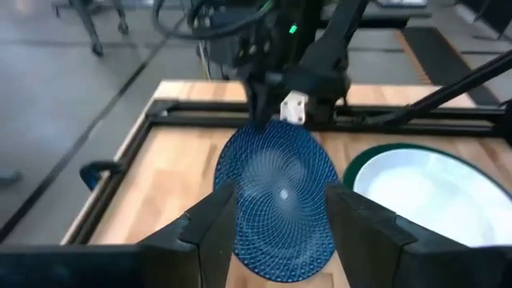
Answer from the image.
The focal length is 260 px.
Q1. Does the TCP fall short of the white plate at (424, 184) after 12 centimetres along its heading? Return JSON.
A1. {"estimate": true}

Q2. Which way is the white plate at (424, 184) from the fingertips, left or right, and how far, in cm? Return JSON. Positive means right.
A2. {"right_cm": 25.9}

